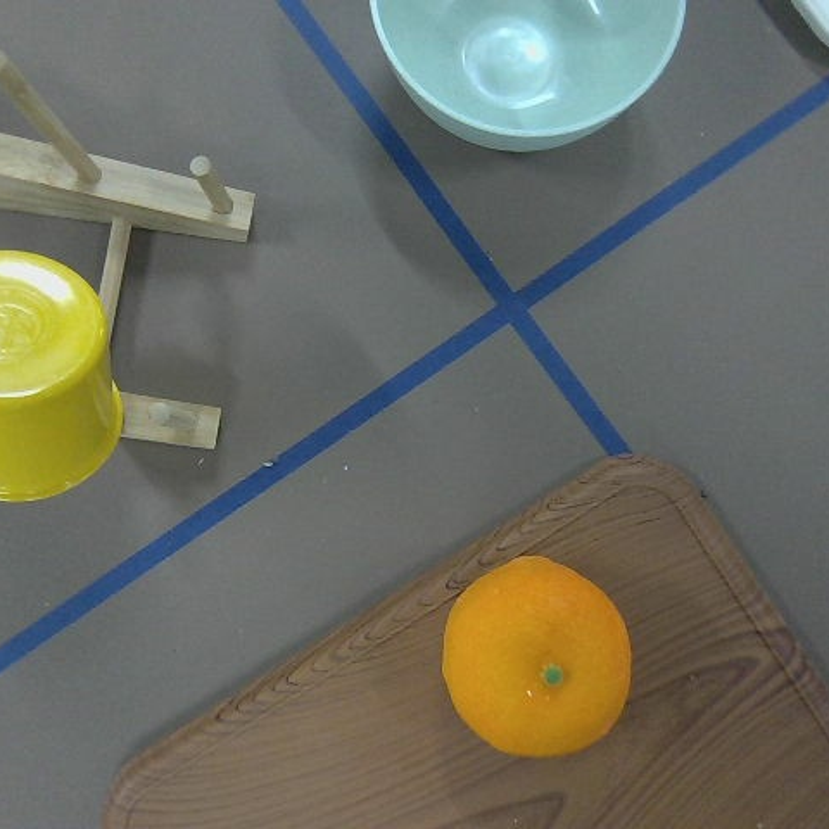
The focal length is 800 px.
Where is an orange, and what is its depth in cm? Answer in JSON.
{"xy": [537, 648], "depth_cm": 29.5}
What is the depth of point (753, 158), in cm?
38.6
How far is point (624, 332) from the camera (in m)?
0.377
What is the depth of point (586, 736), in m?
0.299
